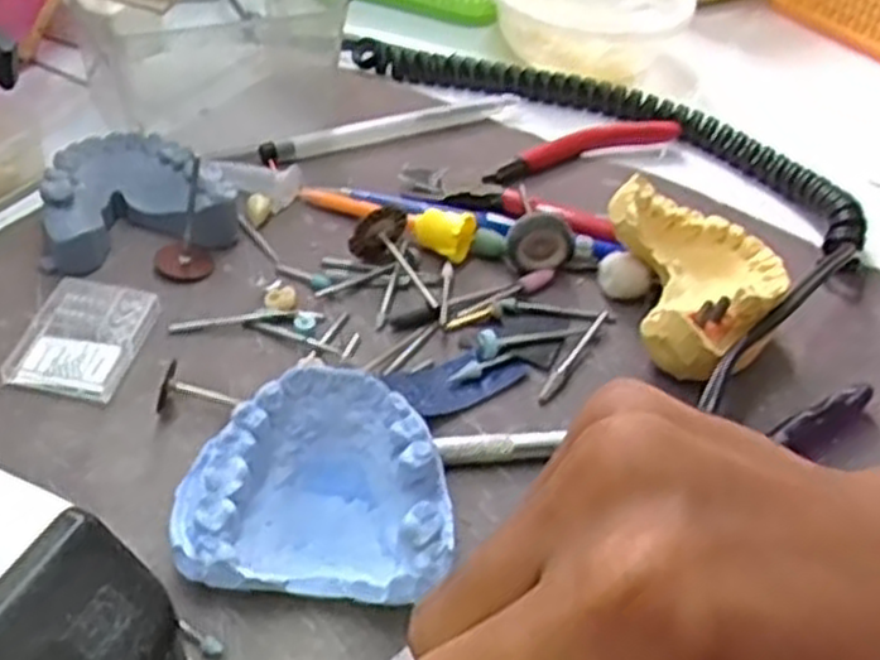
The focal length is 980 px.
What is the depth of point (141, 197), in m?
0.348
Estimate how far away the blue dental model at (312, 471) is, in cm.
25.6
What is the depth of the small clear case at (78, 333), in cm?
31.3
